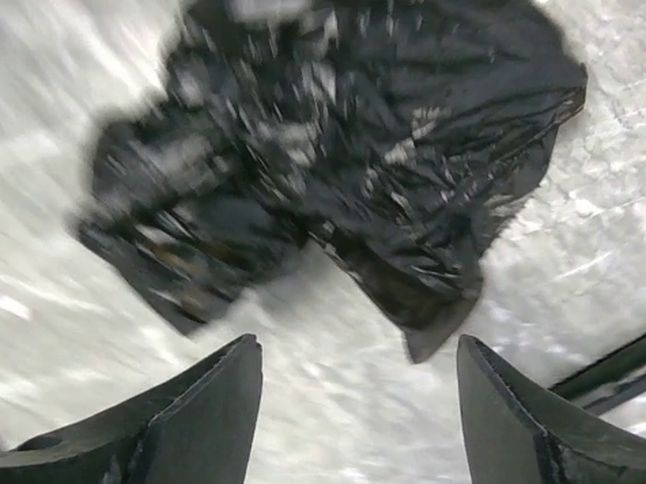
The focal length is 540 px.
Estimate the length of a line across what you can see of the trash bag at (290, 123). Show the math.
Physical span: about 15.6 cm
Edge pixels: (165, 56), (497, 235)
Apparent span = sqrt((497 - 165)^2 + (235 - 56)^2) = 377 px
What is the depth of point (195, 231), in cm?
19.7
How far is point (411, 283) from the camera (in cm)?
22.6
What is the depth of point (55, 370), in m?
0.303
